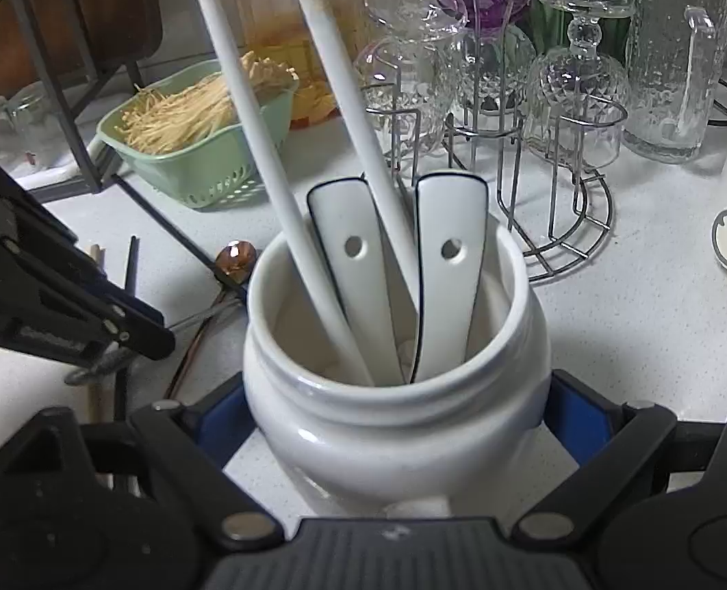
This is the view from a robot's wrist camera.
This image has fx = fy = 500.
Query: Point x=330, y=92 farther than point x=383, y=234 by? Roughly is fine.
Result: approximately 12 inches
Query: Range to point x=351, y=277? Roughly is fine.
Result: approximately 5 inches
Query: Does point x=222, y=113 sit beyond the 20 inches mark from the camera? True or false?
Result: false
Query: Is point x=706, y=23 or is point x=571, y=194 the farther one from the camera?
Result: point x=571, y=194
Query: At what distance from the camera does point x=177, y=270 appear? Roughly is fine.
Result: approximately 12 inches
